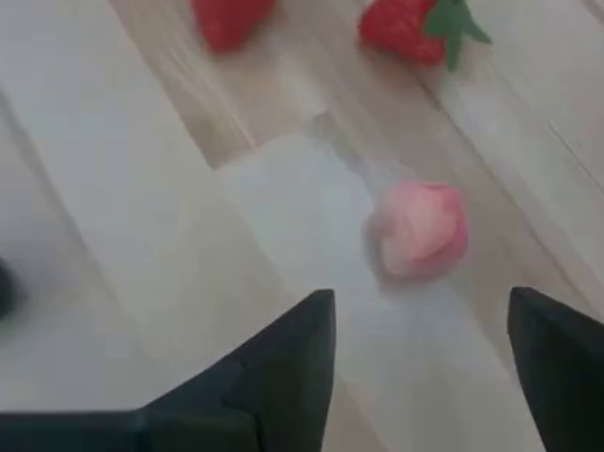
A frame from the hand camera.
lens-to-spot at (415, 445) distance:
0.142 m
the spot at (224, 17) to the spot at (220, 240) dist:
0.072 m
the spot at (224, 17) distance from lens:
0.166 m
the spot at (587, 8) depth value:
0.182 m
